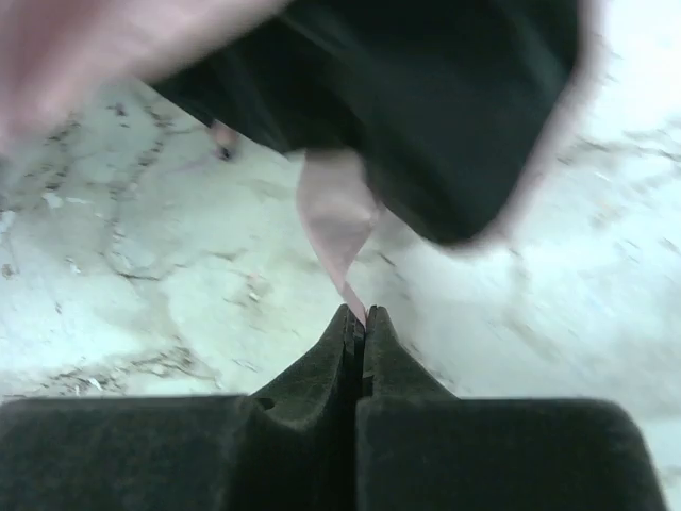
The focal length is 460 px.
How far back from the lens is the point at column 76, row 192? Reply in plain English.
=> That's 18.7 centimetres.
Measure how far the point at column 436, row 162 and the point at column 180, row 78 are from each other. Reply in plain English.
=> Estimated: 9.2 centimetres.
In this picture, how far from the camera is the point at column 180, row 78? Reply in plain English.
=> The point at column 180, row 78 sits about 16.3 centimetres away.
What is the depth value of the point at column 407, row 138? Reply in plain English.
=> The depth is 14.7 centimetres.
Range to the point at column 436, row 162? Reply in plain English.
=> It's about 14.7 centimetres away.
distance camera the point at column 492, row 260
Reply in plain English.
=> Somewhere near 15.8 centimetres.
